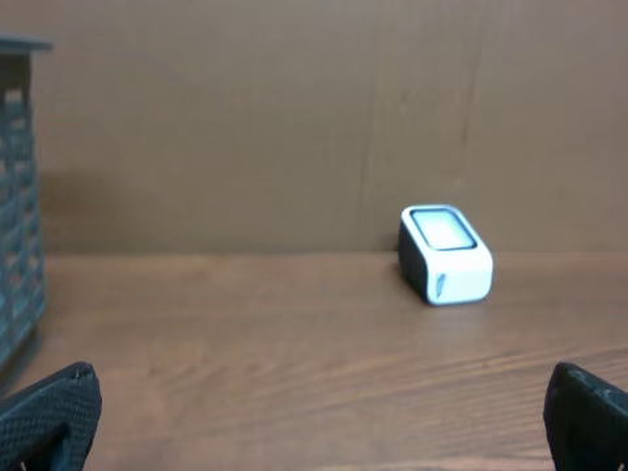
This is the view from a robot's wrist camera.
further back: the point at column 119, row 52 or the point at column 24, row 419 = point at column 119, row 52
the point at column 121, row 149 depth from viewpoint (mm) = 574
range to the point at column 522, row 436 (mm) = 338
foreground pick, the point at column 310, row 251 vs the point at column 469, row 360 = point at column 469, row 360
